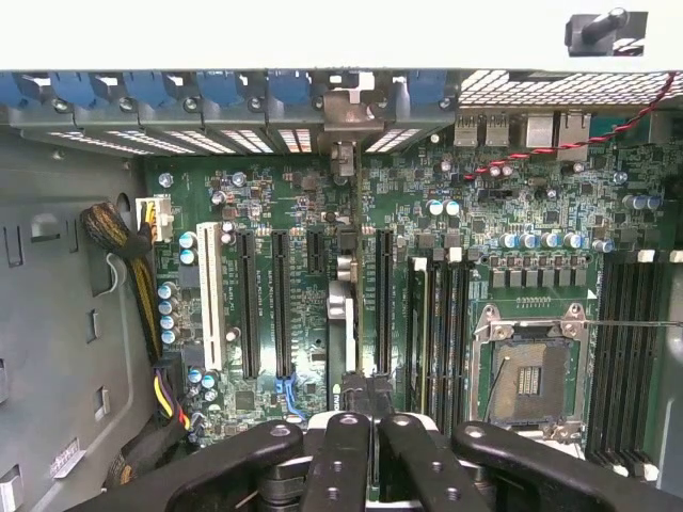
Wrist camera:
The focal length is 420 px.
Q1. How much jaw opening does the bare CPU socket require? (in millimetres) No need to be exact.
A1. 48 millimeters

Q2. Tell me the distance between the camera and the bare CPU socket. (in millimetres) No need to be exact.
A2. 268 millimeters

